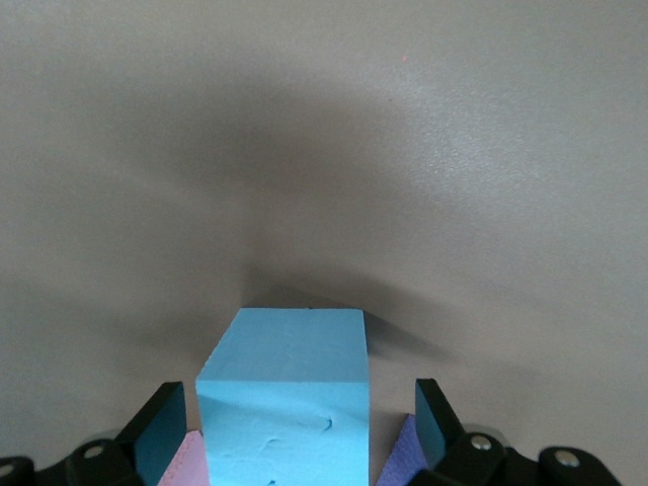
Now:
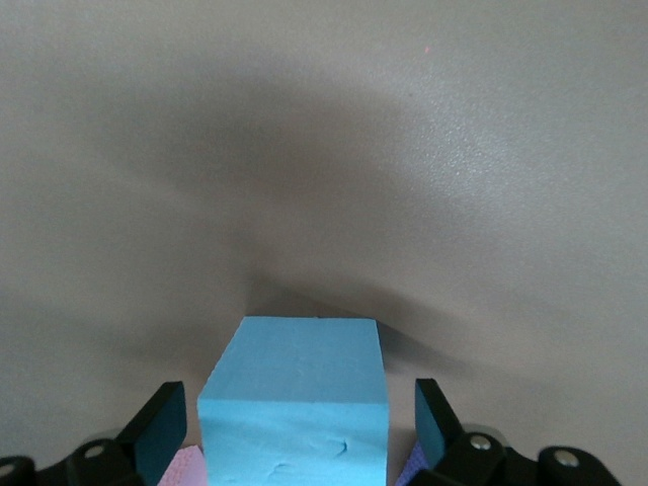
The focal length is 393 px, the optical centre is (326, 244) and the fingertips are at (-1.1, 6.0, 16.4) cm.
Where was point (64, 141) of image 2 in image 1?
[71, 146]
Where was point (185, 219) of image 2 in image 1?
[184, 217]
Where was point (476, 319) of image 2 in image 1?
[457, 308]
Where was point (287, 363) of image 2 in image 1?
[278, 348]
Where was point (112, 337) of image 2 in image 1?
[118, 329]
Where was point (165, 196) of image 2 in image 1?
[166, 197]
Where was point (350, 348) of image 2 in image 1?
[337, 335]
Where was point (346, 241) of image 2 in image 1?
[334, 236]
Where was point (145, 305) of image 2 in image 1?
[148, 298]
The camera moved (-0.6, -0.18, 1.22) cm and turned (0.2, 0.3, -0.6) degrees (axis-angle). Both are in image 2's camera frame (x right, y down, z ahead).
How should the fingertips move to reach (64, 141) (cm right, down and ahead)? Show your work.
In image 1: (71, 146)
Lens distortion: small
Without the rotation = (71, 146) rotated by (-0.2, -0.3, 0.6) degrees = (69, 144)
Disparity in x = 69 − 64 = 5 px, too small to triangulate
Depth by eye ≈ 16.0 cm
Right of the camera ≈ -10.8 cm
Down from the camera ≈ -4.3 cm
From the fingertips = (right, down, depth) − fingertips = (-10.8, -4.3, 16.0) − (-1.1, 6.0, 16.4) = (-9.7, -10.3, -0.4) cm
Would the fingertips close on that exact spot? no
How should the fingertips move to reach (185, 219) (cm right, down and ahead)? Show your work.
In image 1: (184, 217)
Lens distortion: small
Without the rotation = (184, 217) rotated by (-0.2, -0.3, 0.6) degrees = (182, 217)
Disparity in x = 182 − 185 = -3 px, too small to triangulate
Depth by eye ≈ 16.6 cm
Right of the camera = (x − centre x) × depth / focal length = (185 − 326) × 16.6 / 393 = -6.0 cm
Down from the camera = (y − centre y) × depth / focal length = (219 − 244) × 16.6 / 393 = -1.1 cm
From the fingertips = (right, down, depth) − fingertips = (-6.0, -1.1, 16.6) − (-1.1, 6.0, 16.4) = (-4.9, -7.1, 0.2) cm
Would the fingertips close on that exact spot? no
